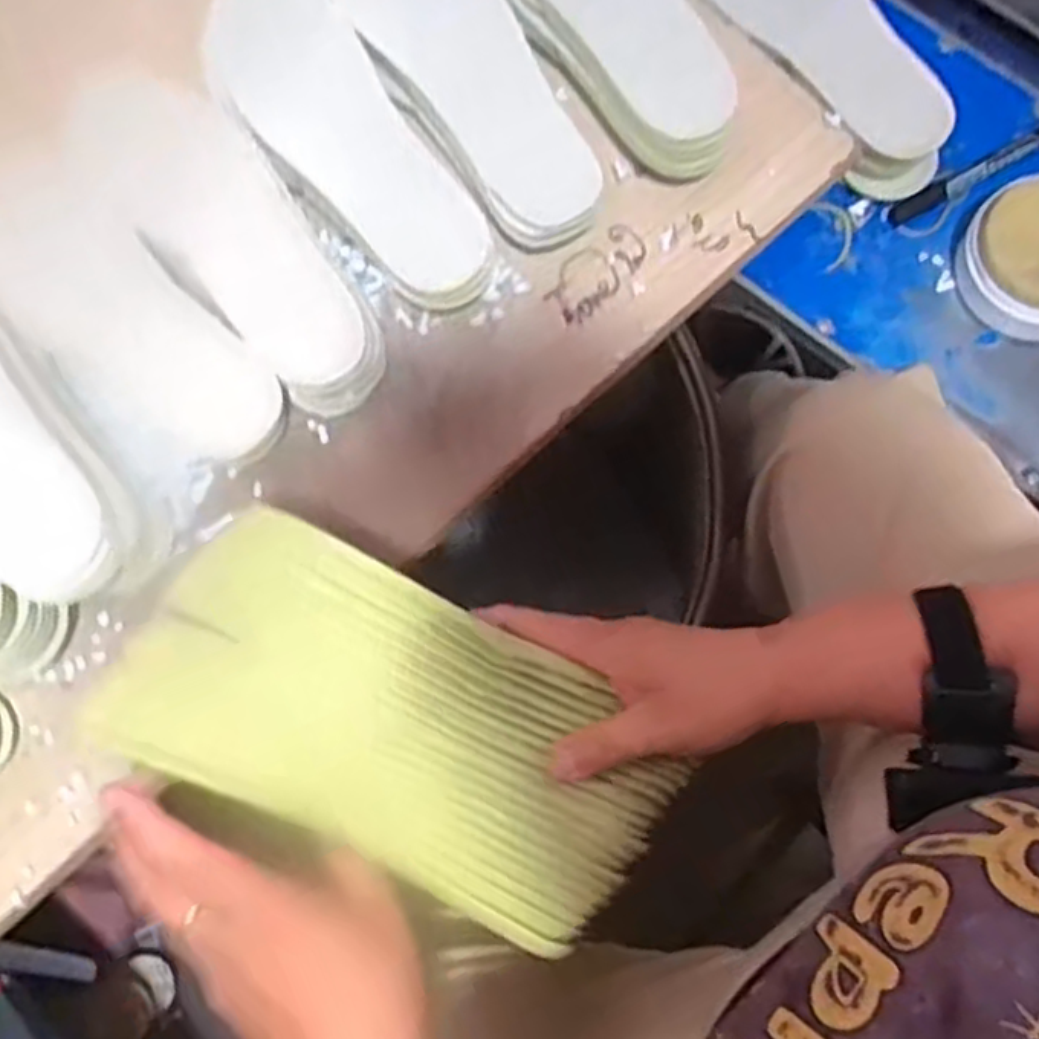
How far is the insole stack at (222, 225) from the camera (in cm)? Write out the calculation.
Opposite edges: (95, 83), (375, 382)
Physical span: about 24.7 cm
Apparent span = sqrt((375 - 95)^2 + (382 - 83)^2) = 410 px
Focal length: about 920 px
Depth = focal length * physical span / apparent span = 920 * 24.7 / 410 = 55.4 cm
